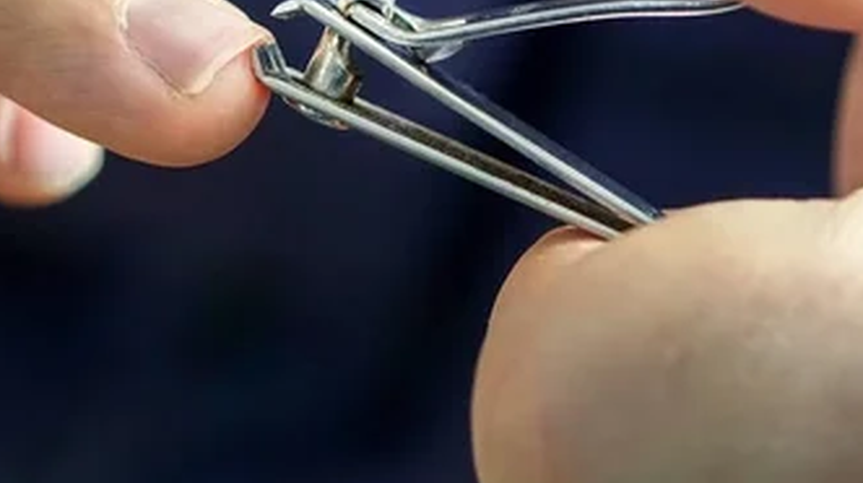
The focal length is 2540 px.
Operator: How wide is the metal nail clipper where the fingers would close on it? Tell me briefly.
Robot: 1.4 cm
